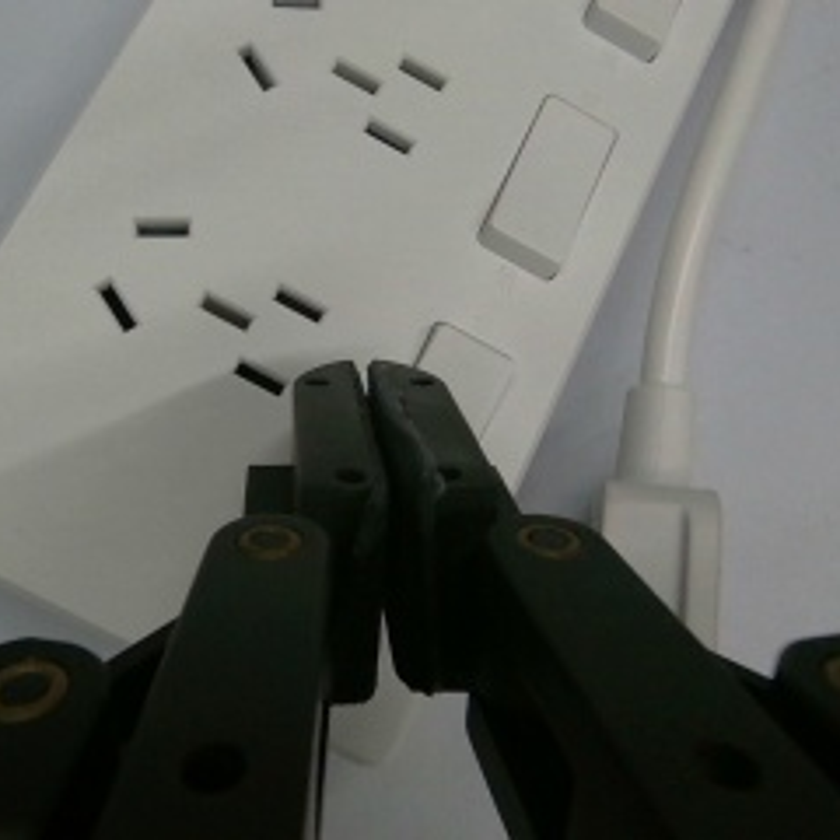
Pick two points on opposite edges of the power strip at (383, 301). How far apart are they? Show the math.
Actual size ≈ 8.4 cm
Edge pixels: (72, 136), (557, 393)
Size in the image = √((557 - 72)² + (393 - 136)²) = 549 px
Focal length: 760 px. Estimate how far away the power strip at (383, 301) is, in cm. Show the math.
Distance = focal length · actual size / size in the image = 760 · 8.4 / 549 = 11.6 cm
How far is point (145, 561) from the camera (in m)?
0.107
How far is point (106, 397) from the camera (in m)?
0.109
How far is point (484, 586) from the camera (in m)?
0.073
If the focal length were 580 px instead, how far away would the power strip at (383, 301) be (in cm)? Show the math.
Distance = focal length · actual size / size in the image = 580 · 8.4 / 549 = 8.9 cm
